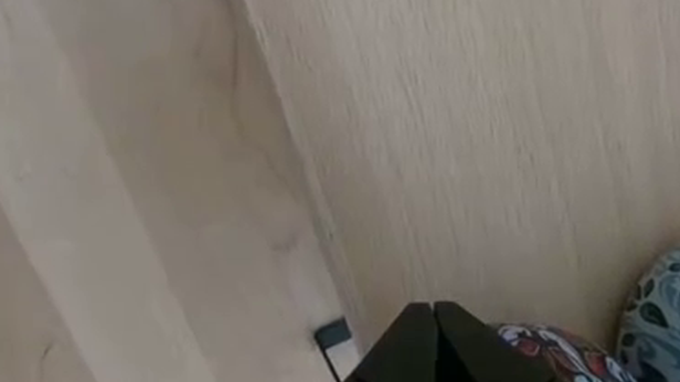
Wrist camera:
<question>Less than 30 cm between the lens and the spot at pixel x=169, y=31? Answer yes or no.</question>
<answer>Yes</answer>
<question>Checking: how far is the spot at pixel x=207, y=298 from my camera right now? Reply in plain English.</question>
<answer>27.2 cm from the camera.</answer>
<question>What's nearer the camera in this picture, the spot at pixel x=468, y=357 or the spot at pixel x=159, y=240? Reply in plain English.</question>
<answer>Pretty sure it's the spot at pixel x=468, y=357.</answer>
<question>In the actual world, the spot at pixel x=187, y=194 is how far from the spot at pixel x=207, y=298? Reply in plain English.</question>
<answer>Best guess: 4.9 cm.</answer>
<question>Depth of the spot at pixel x=187, y=194 from the viewer? Reply in plain English.</question>
<answer>Roughly 26.2 cm from the viewpoint.</answer>
<question>Is the spot at pixel x=225, y=297 further away from the camera than the spot at pixel x=507, y=181? Answer yes or no.</question>
<answer>Yes</answer>
